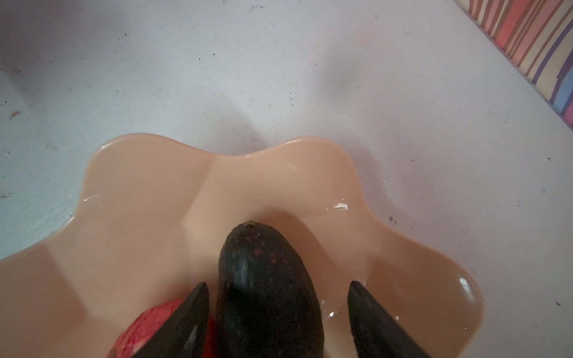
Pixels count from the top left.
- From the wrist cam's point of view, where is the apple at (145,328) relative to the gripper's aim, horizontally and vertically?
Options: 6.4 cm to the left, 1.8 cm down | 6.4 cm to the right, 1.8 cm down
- 6.4 cm to the left, 1.8 cm down
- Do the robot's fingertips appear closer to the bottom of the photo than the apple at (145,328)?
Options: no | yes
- no
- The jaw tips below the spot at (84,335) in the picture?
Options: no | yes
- no
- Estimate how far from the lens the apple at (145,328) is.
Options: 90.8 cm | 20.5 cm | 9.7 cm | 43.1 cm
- 9.7 cm
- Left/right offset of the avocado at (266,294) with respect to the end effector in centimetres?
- 0.5 cm to the left.
